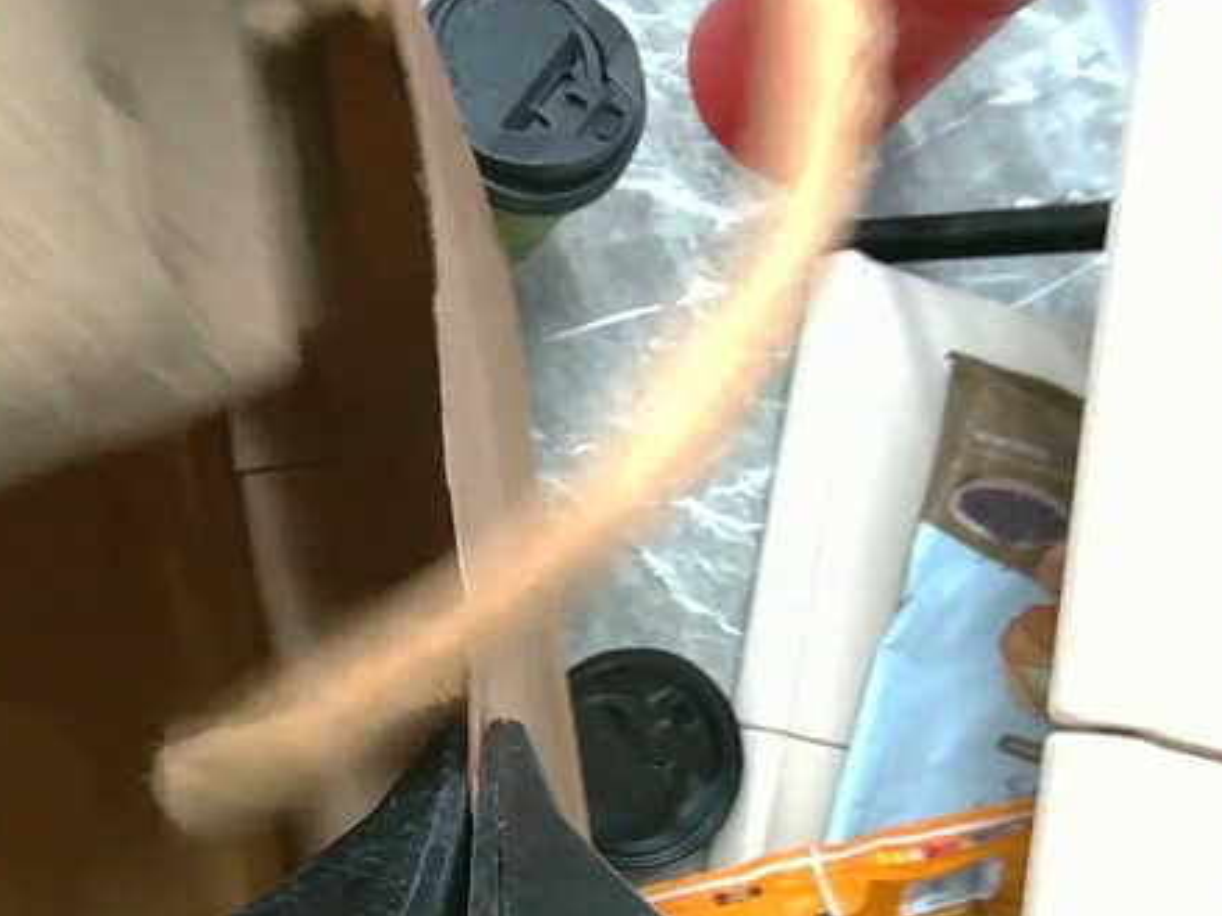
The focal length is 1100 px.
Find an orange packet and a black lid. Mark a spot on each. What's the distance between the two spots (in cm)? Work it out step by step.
Orange packet: at (928, 878), depth ≈ 43.1 cm
Black lid: at (661, 753), depth ≈ 47.2 cm
Gap across the image ≈ 11.0 cm
Depth gap = 47.2 − 43.1 = 4.1 cm
Straight-line distance = √(gap across the image² + depth gap²) = √(11.0² + 4.1²) = 11.7 cm
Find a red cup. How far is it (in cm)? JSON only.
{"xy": [947, 12], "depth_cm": 41.6}
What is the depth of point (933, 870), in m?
0.428
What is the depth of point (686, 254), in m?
0.524
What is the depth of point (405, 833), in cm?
10.1
